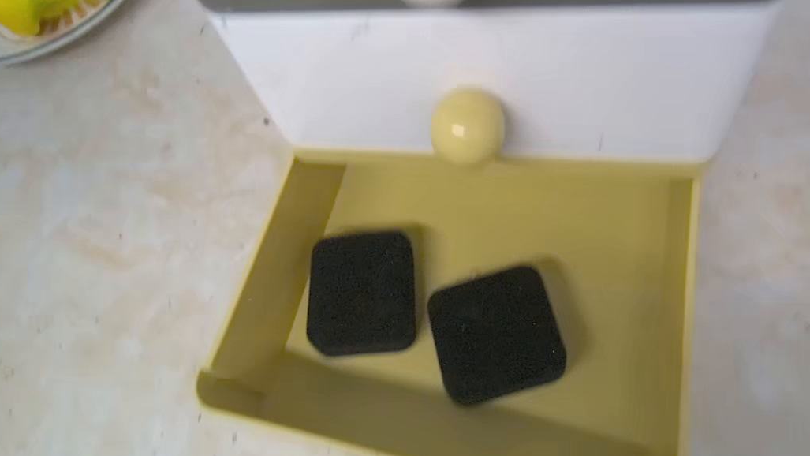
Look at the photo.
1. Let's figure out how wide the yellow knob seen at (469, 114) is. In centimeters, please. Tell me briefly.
Best guess: 2.6 cm.
